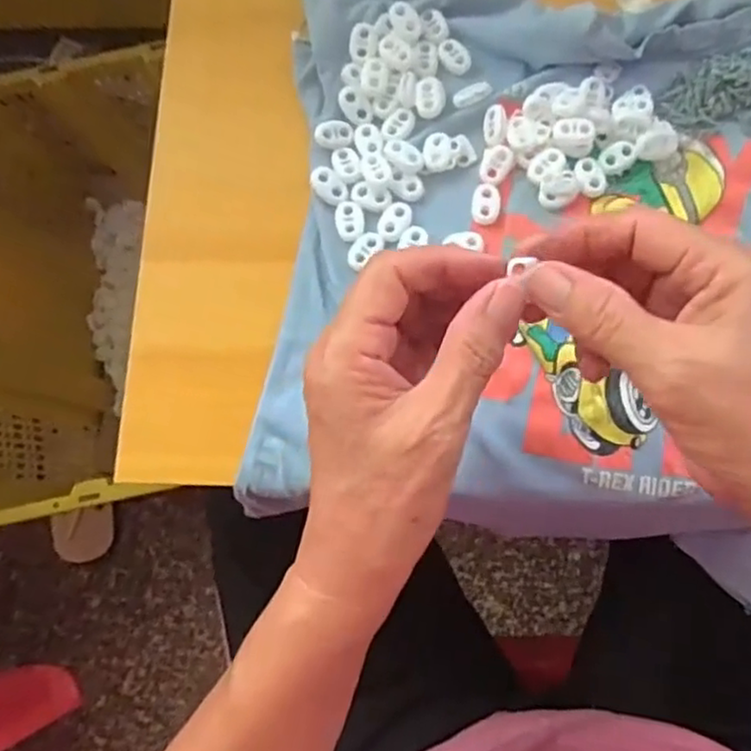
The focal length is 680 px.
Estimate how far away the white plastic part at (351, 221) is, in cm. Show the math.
Opposite edges: (350, 200), (350, 242)
Real size ≈ 2.3 cm
Size in pixels = 242 - 200 = 42 px
Depth = focal length · real size / size in pixels = 680 · 2.3 / 42 = 37.2 cm
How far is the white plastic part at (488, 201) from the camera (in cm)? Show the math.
Opposite edges: (486, 183), (486, 226)
Real size ≈ 2.3 cm
Size in pixels = 226 - 183 = 43 px
Depth = focal length · real size / size in pixels = 680 · 2.3 / 43 = 36.4 cm
